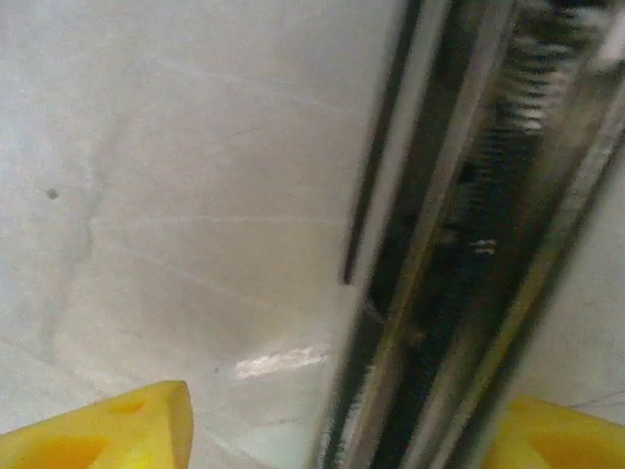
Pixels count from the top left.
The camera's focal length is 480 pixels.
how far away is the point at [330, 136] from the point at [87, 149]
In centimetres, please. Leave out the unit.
4.4
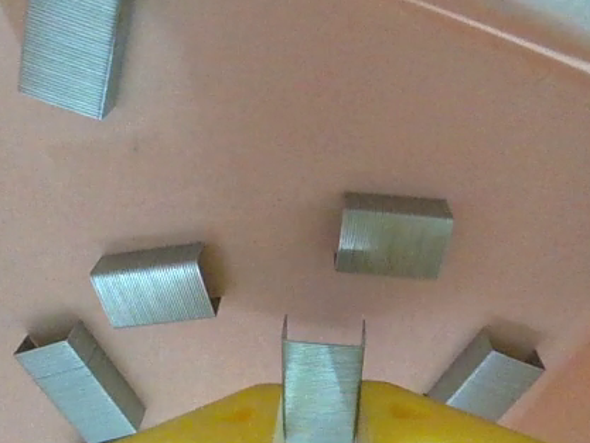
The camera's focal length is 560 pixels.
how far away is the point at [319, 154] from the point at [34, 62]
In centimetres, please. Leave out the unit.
4.3
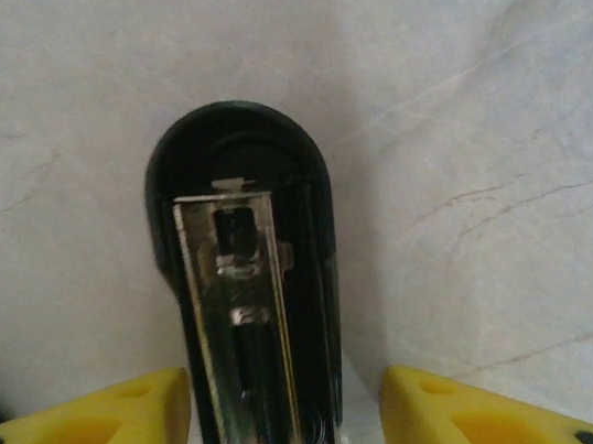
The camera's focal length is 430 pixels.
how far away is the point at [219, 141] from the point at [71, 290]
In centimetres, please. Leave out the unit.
4.9
